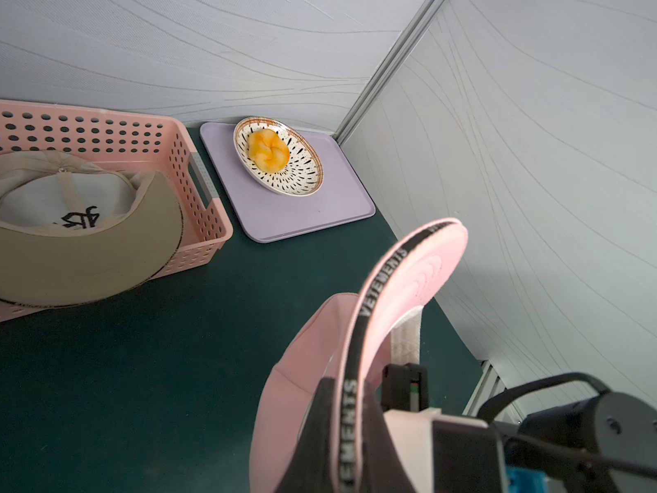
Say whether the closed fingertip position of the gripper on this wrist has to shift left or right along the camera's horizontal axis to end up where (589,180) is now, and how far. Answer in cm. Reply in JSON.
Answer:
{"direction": "right", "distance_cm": 49.2}

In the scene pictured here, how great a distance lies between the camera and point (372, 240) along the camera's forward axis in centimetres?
68.6

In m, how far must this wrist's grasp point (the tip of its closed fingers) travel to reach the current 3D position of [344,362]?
0.030

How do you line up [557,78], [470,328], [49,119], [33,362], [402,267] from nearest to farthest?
[402,267] < [33,362] < [49,119] < [557,78] < [470,328]

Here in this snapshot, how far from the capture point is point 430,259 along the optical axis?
116 mm

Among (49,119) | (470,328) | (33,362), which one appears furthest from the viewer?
(470,328)

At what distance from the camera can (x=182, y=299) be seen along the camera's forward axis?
0.395 meters

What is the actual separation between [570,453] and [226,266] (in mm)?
431

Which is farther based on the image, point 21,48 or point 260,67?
point 260,67

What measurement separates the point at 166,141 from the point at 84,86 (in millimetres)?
128

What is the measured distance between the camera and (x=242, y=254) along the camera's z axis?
1.564 ft

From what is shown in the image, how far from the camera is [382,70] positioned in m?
0.712

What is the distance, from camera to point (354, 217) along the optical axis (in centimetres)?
68.5

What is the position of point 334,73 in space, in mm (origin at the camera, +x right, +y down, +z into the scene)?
(17, -391, 655)

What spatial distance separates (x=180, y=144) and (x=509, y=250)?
2.238 feet

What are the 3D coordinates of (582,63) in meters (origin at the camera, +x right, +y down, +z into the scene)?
(0.463, -0.313, 0.465)

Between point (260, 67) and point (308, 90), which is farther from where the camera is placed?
point (308, 90)

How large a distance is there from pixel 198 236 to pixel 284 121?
0.401 meters

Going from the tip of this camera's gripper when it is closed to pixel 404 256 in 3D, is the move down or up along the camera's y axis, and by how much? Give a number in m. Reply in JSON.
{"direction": "up", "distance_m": 0.044}

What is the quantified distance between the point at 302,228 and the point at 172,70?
0.331m

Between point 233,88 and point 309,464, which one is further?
point 233,88

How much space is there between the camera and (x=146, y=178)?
1.230 feet

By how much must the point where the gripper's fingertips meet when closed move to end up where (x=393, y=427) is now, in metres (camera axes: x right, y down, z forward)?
(0.026, 0.037, 0.043)

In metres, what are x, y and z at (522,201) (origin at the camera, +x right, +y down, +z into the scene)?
(0.424, -0.092, 0.574)

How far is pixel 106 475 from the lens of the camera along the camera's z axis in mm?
285

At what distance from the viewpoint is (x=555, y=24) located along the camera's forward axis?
479 millimetres

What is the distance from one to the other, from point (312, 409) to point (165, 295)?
1.225 ft
